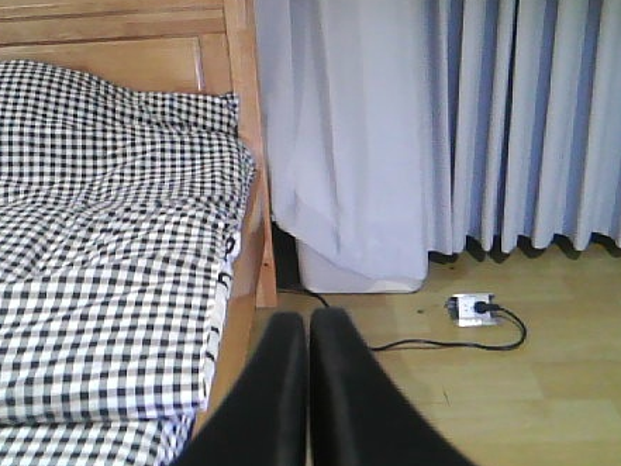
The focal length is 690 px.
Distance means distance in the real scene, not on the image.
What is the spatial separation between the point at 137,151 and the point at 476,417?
0.857 metres

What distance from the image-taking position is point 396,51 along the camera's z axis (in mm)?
1616

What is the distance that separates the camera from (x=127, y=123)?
144.7 centimetres

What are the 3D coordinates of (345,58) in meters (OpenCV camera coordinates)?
(0.082, -0.405, 1.600)

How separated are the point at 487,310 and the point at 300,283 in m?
0.482

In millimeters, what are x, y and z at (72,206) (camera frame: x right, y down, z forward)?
(-390, -44, 1147)

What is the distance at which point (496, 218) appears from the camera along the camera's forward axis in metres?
1.939

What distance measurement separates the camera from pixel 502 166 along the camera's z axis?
1.862 meters

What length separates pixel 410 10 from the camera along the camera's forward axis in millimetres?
1585

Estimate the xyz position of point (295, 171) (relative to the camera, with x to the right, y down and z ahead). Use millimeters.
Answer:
(-37, -150, 1687)

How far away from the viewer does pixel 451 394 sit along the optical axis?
1.494 meters

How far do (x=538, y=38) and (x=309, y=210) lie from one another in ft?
2.318

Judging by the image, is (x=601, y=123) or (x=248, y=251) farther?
(x=601, y=123)

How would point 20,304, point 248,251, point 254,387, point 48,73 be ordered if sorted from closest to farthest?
point 254,387 < point 20,304 < point 248,251 < point 48,73

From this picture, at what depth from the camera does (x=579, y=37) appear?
5.647 feet

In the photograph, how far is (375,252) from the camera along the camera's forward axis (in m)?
1.752

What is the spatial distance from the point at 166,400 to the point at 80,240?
1.115ft

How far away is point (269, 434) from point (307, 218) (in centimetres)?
161.3

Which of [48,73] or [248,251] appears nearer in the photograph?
[248,251]

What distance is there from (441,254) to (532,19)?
0.683m

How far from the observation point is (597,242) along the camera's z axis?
6.649 feet

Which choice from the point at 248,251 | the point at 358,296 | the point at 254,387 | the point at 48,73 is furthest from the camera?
the point at 358,296
